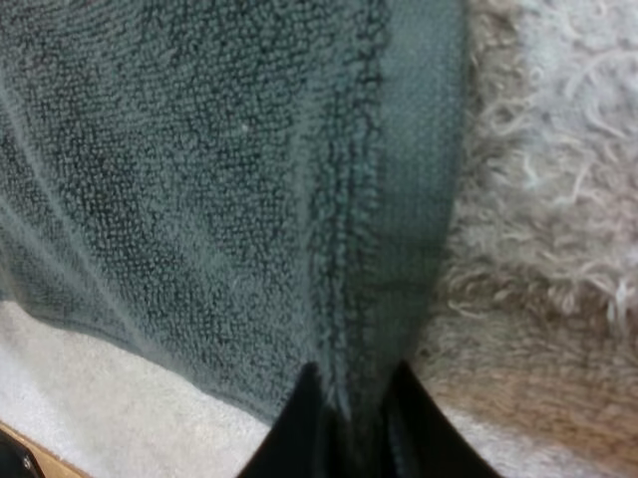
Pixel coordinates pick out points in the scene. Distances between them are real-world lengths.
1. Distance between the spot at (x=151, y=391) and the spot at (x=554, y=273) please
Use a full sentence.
Measured point to point, the spot at (x=151, y=391) and the spot at (x=554, y=273) are 0.146 meters apart.
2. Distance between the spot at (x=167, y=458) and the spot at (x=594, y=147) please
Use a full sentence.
Measured point to point, the spot at (x=167, y=458) and the spot at (x=594, y=147) are 0.181 meters apart.
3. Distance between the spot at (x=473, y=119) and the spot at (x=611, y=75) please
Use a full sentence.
Measured point to point, the spot at (x=473, y=119) and the spot at (x=611, y=75) are 0.020 meters apart.
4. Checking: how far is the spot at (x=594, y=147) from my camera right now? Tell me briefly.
The spot at (x=594, y=147) sits 0.081 meters from the camera.
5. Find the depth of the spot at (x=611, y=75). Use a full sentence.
Measured from the camera, the spot at (x=611, y=75) is 0.077 meters away.
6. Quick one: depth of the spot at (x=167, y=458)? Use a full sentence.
The distance between the lens and the spot at (x=167, y=458) is 0.213 meters.
